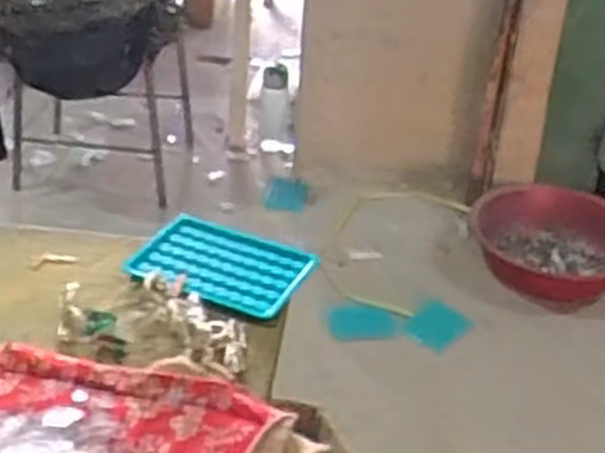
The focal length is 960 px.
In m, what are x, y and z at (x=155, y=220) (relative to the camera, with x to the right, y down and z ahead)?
(-0.319, -0.014, 2.095)

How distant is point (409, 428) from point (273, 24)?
161.9 centimetres

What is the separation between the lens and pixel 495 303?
1.828 meters

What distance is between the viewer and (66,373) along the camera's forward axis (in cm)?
61.5

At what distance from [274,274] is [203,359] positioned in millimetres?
112

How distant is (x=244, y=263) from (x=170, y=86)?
5.362ft

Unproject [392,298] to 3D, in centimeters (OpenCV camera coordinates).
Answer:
(17.2, 13.6, 181.9)

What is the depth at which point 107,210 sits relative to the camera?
7.065 ft

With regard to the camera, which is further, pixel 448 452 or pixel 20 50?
pixel 20 50

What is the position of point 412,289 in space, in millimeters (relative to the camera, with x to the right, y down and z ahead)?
(211, 122, 1844)

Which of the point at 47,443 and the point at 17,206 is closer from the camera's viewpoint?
the point at 47,443

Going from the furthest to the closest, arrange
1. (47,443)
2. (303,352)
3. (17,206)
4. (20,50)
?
(17,206)
(20,50)
(303,352)
(47,443)

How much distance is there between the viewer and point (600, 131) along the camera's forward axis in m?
1.968

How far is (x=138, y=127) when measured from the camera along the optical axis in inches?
96.84

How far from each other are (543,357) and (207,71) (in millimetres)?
1397

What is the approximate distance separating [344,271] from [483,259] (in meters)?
0.281

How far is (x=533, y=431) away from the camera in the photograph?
4.977ft

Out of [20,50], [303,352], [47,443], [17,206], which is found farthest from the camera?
[17,206]

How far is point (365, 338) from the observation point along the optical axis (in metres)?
1.736

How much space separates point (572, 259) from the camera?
189.0 centimetres

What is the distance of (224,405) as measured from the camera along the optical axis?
0.593 meters

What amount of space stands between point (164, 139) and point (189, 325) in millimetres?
1770
